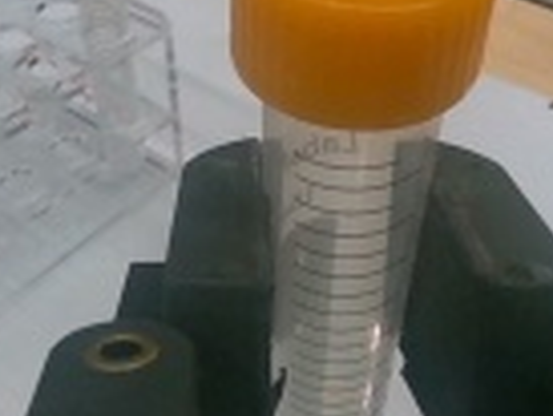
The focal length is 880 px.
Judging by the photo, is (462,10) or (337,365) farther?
(337,365)

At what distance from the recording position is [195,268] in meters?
0.077

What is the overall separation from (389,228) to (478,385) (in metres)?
0.016

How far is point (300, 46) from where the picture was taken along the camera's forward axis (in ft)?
0.198

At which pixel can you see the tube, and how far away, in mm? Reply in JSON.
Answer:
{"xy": [349, 244], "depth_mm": 79}

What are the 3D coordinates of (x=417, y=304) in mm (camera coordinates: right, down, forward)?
(15, 10, 94)

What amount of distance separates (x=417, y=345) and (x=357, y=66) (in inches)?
1.68

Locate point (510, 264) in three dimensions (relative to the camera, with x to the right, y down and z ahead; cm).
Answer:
(2.1, 0.5, 7.7)

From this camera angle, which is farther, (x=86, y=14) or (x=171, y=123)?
(x=171, y=123)

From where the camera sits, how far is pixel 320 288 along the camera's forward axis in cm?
8.4

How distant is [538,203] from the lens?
0.344 metres

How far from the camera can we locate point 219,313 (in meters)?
0.075

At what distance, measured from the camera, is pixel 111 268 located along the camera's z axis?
321 mm

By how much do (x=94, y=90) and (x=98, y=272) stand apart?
66mm

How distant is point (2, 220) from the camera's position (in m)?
0.292

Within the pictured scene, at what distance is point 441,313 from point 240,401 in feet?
0.073

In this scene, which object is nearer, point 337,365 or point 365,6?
point 365,6

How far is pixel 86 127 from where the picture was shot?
1.006 feet
